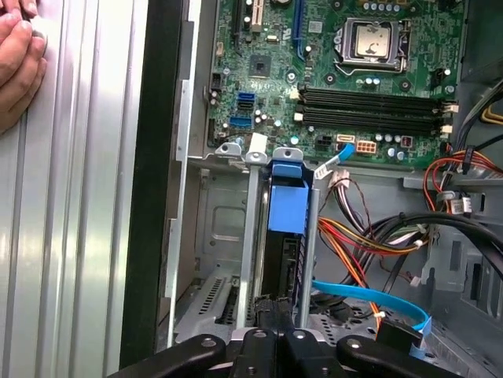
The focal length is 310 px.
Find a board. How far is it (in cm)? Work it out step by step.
Position in the image: (437, 29)
Opposite edges: (222, 80), (456, 80)
Size in pixels = 456 - 222 = 234 px
Real size ≈ 23.7 cm
Depth = focal length · real size / size in pixels = 310 · 23.7 / 234 = 31.4 cm
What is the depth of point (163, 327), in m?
0.174
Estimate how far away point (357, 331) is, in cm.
26.7
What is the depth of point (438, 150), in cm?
31.1
